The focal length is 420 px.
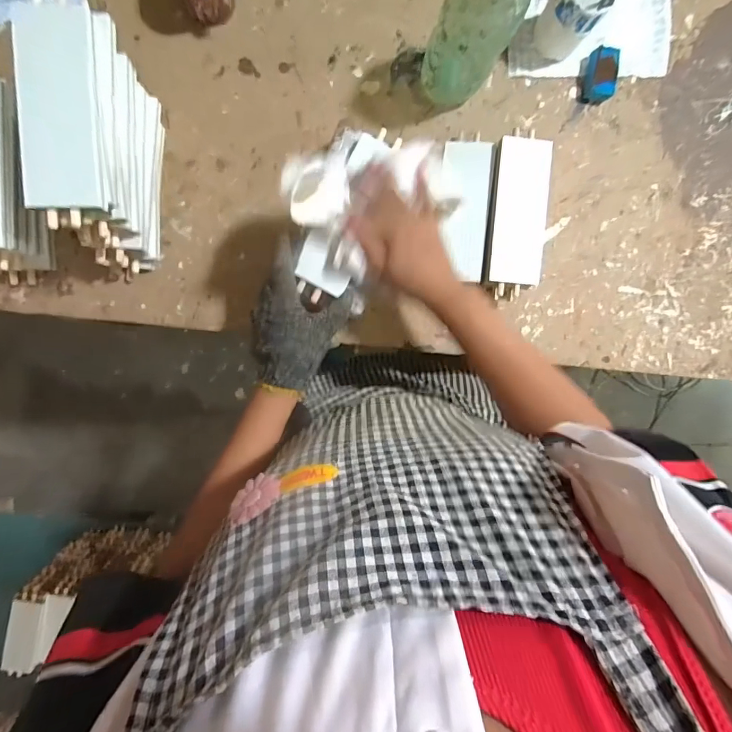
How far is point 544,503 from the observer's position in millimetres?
242

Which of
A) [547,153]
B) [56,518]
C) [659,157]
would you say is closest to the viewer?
[547,153]

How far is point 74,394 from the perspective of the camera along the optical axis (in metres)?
1.279

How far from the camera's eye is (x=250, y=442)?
44.2 centimetres

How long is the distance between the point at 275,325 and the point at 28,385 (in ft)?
4.098

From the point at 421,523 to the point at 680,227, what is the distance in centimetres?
63.3

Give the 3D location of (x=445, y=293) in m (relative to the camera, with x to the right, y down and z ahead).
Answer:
(0.084, -0.077, 0.444)

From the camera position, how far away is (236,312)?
0.542 meters

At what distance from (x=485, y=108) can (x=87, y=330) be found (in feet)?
4.062

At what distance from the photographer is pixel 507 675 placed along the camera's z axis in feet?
0.533

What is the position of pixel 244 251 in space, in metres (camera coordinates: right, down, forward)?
(-0.155, -0.147, 0.534)

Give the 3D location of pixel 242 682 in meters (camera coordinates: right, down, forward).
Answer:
(-0.053, 0.137, 0.179)

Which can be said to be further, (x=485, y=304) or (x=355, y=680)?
(x=485, y=304)

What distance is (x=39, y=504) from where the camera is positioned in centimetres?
130.2

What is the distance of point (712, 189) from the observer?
606mm

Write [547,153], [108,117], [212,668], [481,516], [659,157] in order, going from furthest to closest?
[659,157]
[547,153]
[108,117]
[481,516]
[212,668]

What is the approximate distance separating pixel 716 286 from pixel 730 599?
0.586m

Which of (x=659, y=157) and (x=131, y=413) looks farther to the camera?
(x=131, y=413)

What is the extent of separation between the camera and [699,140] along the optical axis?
1.966 ft

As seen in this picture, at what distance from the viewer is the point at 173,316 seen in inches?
20.72

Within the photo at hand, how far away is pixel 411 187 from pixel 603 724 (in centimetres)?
46.1

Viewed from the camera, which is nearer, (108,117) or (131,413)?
(108,117)

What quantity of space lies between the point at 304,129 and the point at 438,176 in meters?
0.182
